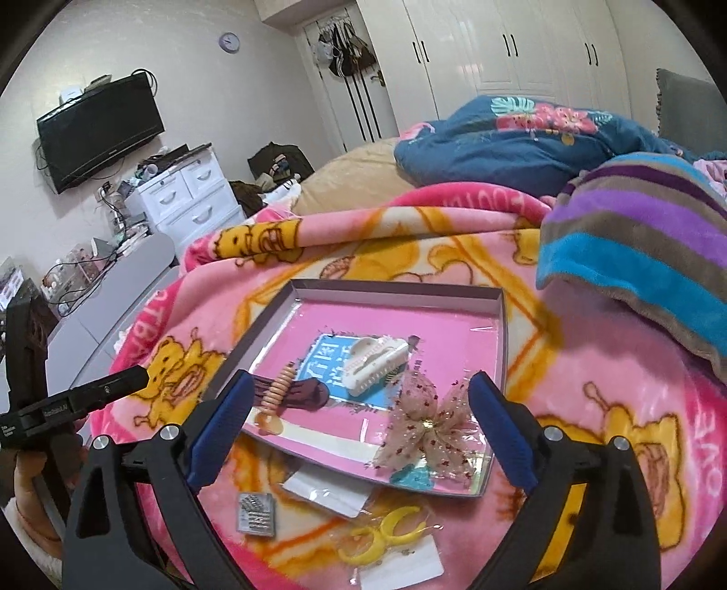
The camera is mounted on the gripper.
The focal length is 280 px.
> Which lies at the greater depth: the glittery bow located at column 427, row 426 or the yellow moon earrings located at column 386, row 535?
glittery bow
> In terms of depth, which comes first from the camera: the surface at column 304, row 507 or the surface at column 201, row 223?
surface at column 304, row 507
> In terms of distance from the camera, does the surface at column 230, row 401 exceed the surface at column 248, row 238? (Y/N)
N.
